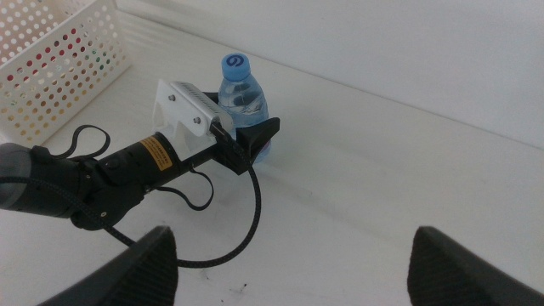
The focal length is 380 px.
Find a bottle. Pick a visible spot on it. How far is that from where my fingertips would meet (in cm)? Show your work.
Where the fingertips would meet: pixel (290, 258), depth: about 11.9 cm
Bottle: pixel (242, 101), depth: about 44.5 cm
Forward = object depth - fingertip depth = 44.5 - 11.9 = 32.6 cm
Right of the fingertips: about -3.5 cm
Down from the fingertips: about -9.4 cm
Total distance = sqrt(forward^2 + right^2 + down^2) = sqrt(32.6^2 + (-3.5)^2 + (-9.4)^2) = 34.1 cm
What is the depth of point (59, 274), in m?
0.459
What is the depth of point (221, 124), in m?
0.382
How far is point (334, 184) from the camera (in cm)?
52.8
